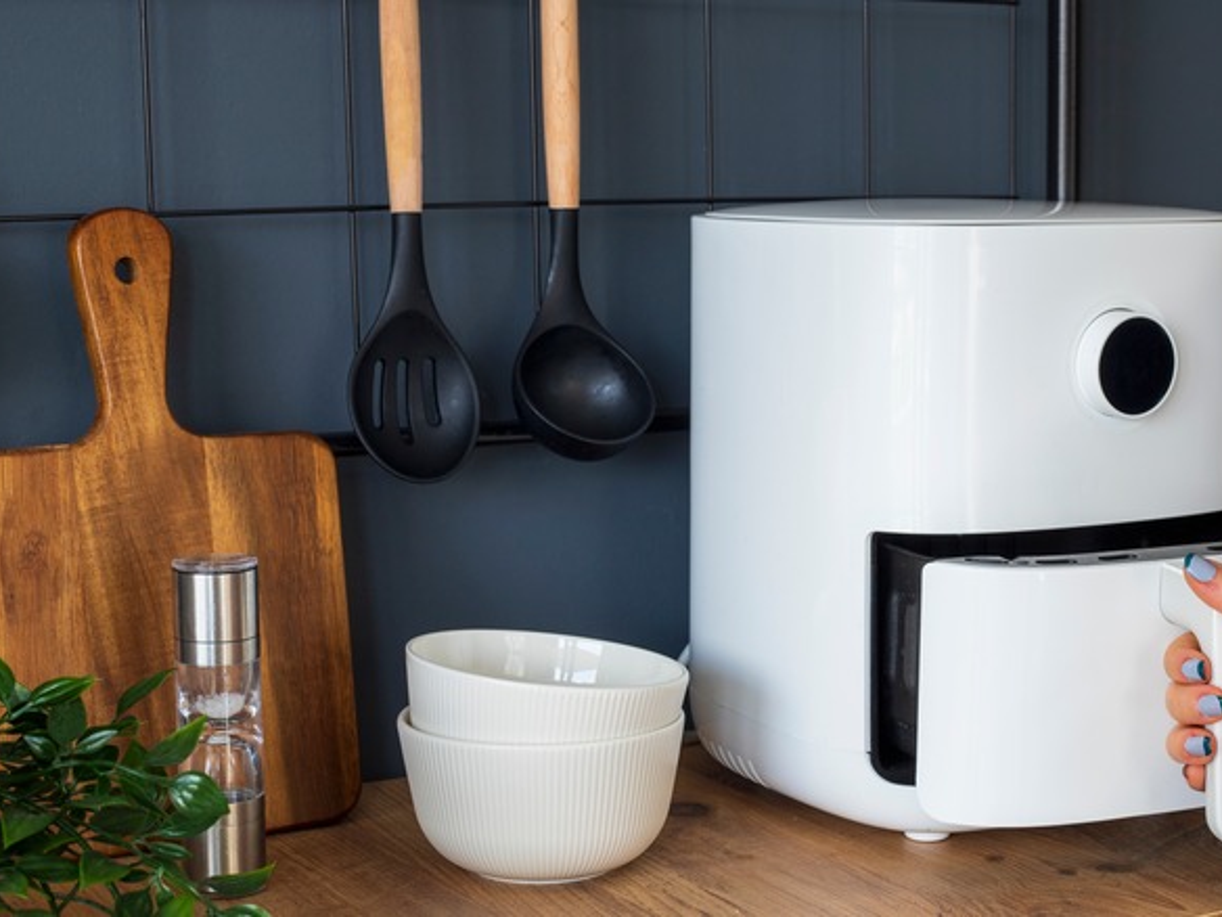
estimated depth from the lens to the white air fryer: 5 feet
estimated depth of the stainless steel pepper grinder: 5 feet
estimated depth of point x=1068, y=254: 5 feet
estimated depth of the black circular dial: 5 feet
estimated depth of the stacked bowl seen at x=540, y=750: 5 feet
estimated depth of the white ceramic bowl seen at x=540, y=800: 5 feet
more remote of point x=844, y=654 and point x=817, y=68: Point x=817, y=68
